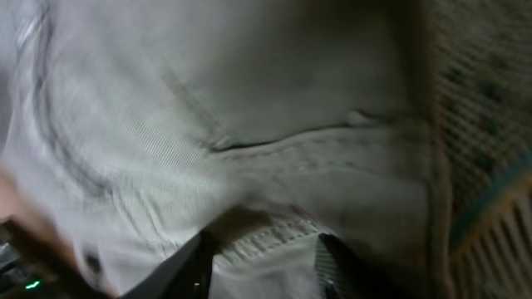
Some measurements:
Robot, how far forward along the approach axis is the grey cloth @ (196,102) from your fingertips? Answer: Around 4.1 centimetres to go.
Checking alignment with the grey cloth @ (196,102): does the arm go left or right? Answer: Left, judging by the image.
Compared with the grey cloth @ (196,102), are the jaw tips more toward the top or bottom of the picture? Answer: The jaw tips are closer to the bottom edge than the grey cloth @ (196,102).
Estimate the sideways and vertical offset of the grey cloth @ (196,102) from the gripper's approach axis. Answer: It's 2.9 centimetres left and 4.1 centimetres up in the gripper's frame.
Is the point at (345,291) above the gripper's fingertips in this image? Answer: No.
